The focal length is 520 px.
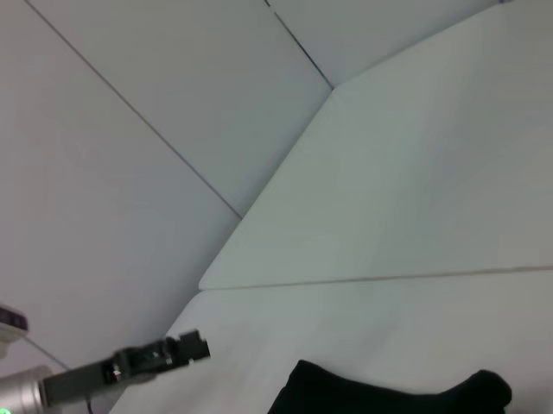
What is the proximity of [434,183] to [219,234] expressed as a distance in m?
0.48

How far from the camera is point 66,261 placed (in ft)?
2.75

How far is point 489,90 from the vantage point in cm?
71.1

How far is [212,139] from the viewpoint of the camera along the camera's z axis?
1.02m

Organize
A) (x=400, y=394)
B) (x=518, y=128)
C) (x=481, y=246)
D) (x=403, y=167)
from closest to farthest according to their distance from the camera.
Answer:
(x=400, y=394) < (x=481, y=246) < (x=518, y=128) < (x=403, y=167)

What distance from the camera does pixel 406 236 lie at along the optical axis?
0.60 m

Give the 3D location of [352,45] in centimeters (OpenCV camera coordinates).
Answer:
(14.7, -34.2, 109.6)

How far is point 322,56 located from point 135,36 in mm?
411

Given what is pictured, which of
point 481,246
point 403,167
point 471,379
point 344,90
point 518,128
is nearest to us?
point 471,379

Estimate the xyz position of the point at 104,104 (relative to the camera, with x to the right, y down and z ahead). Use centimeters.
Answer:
(-30.1, -17.8, 89.5)

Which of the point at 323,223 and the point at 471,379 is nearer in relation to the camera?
the point at 471,379

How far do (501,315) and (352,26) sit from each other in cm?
78.0

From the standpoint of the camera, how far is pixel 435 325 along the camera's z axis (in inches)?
18.44

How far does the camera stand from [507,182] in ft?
1.79

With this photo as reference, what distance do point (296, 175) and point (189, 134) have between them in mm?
216

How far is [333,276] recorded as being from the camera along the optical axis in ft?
2.10

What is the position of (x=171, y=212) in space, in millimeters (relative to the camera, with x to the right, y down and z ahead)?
(-199, 6, 951)

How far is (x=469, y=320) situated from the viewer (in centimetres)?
44.7

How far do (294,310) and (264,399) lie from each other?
12.0 centimetres

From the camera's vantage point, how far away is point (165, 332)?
92.2cm

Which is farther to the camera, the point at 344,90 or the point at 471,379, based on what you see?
the point at 344,90

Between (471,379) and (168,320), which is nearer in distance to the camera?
(471,379)

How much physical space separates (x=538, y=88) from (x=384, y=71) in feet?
1.49
